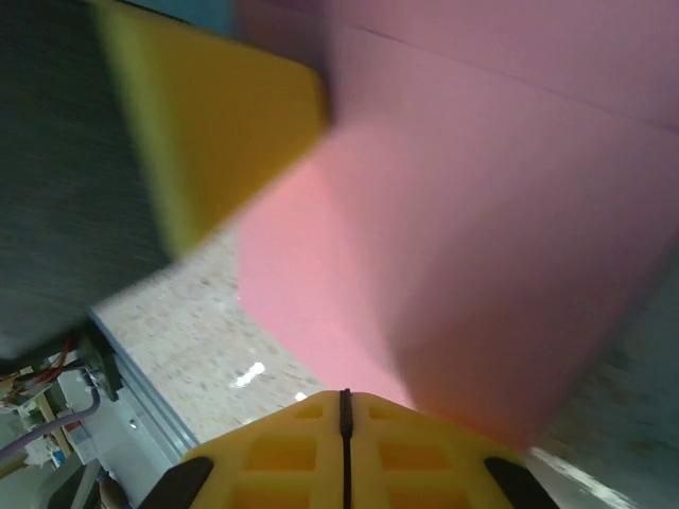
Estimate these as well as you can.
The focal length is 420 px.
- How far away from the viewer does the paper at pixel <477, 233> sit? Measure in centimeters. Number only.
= 7.2
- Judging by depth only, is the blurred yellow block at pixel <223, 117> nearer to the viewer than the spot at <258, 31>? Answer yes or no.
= Yes
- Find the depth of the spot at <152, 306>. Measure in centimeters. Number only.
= 21.4
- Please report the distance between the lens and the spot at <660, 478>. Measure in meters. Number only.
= 0.065
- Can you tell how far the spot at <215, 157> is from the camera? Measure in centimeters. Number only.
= 6.4
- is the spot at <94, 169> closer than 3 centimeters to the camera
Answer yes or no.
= No
